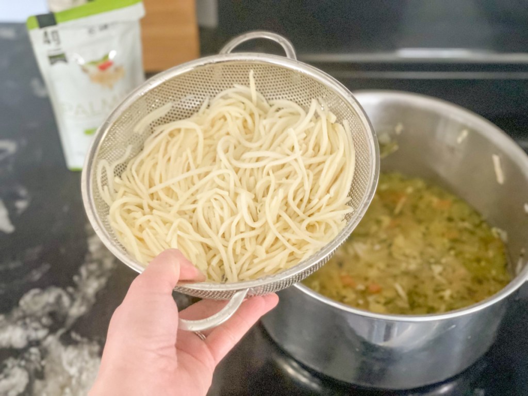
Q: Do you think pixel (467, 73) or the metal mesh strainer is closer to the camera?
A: the metal mesh strainer
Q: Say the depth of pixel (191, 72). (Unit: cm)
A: 52.1 centimetres
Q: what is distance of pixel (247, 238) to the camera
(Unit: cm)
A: 47.8 centimetres
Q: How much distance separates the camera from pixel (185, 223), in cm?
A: 47.7 centimetres
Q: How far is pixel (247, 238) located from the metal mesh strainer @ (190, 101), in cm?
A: 12.4 centimetres
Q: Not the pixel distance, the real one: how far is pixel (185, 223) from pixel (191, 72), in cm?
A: 11.4 centimetres
